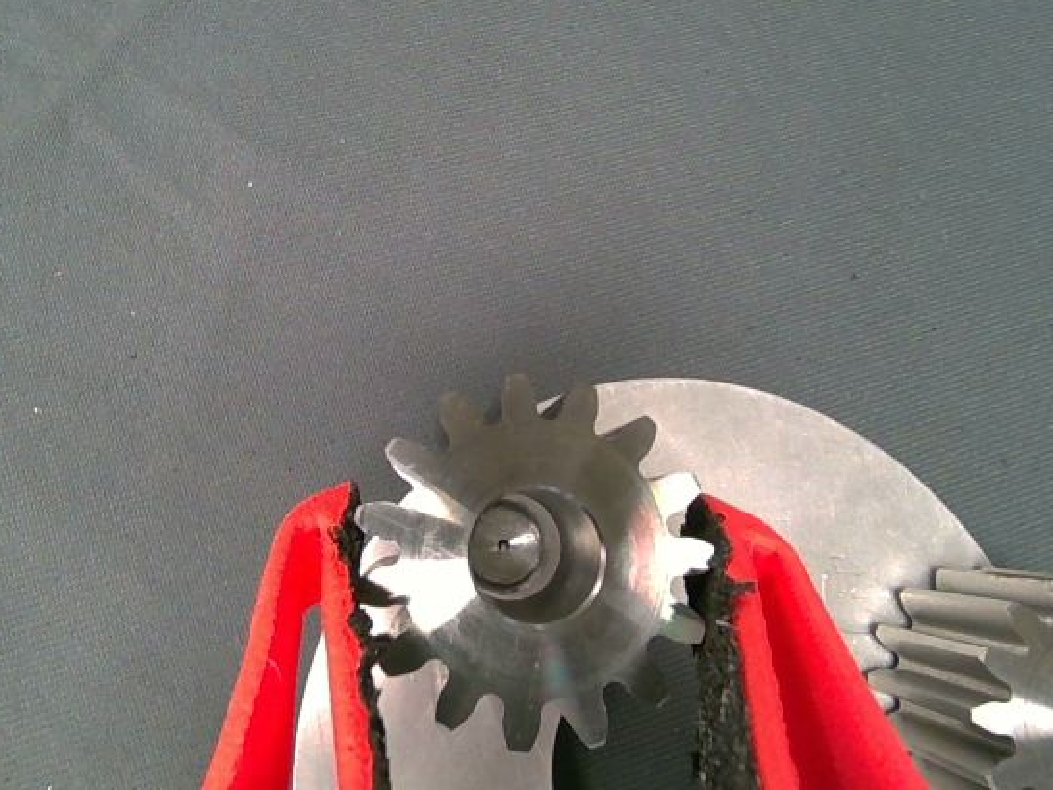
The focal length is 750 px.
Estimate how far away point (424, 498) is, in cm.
8.7
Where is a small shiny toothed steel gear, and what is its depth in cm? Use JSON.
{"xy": [538, 567], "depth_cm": 8.4}
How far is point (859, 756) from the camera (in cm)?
6.4
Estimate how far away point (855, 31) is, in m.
0.168
